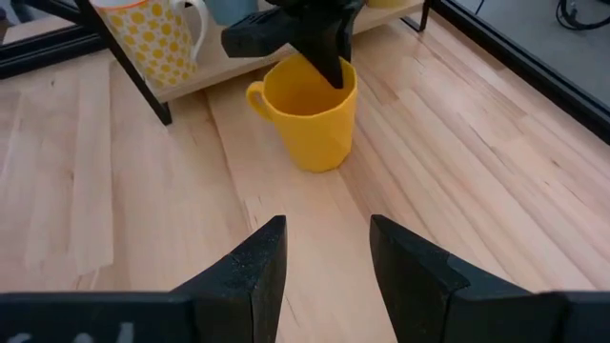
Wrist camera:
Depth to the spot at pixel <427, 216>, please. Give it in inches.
12.1 inches, roughly.
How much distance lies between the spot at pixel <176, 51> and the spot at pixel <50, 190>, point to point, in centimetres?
Somewhere around 22.8 centimetres.
